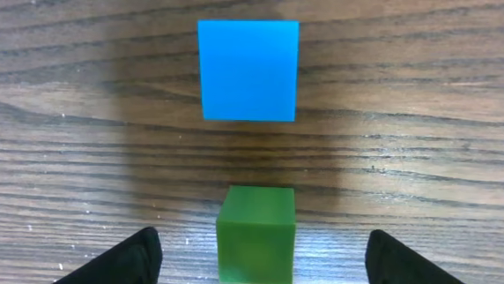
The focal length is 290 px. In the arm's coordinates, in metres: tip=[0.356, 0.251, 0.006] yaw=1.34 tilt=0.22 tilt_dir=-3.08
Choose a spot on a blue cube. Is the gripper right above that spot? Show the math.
Blue cube: at (248, 70)
Going straight down, the gripper lands at: (262, 243)
Error right in the image ≈ -0.004 m
Error up in the image ≈ 0.058 m
Image right, in the arm's axes = (cos(yaw), sin(yaw)) = (cos(1.34), sin(1.34)) = (0.229, 0.973)
Image up, in the arm's axes = (-sin(yaw), cos(yaw)) = (-0.973, 0.229)
Move = error right × image right + error up × image up = -0.004 × (0.229, 0.973) + 0.058 × (-0.973, 0.229) = (-0.057, 0.009) m
New position = tip + move = (0.356, 0.251) + (-0.057, 0.009) = (0.299, 0.260) m
Distance to move = √((-0.057)² + 0.009²) = 0.058 m
Lined up (within 0.02 m)? 0.058 ≥ 0.02, so no
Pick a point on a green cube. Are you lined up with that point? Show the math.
Green cube: at (255, 224)
Going straight down, the gripper lands at: (262, 243)
Error right in the image ≈ -0.002 m
Error up in the image ≈ 0.010 m
Image right, in the arm's axes = (cos(yaw), sin(yaw)) = (cos(1.34), sin(1.34)) = (0.229, 0.973)
Image up, in the arm's axes = (-sin(yaw), cos(yaw)) = (-0.973, 0.229)
Move = error right × image right + error up × image up = -0.002 × (0.229, 0.973) + 0.010 × (-0.973, 0.229) = (-0.010, 0.000) m
New position = tip + move = (0.356, 0.251) + (-0.010, 0.000) = (0.346, 0.251) m
Distance to move = √((-0.010)² + 0.000²) = 0.010 m
Lined up (within 0.02 m)? 0.010 < 0.02, so yes
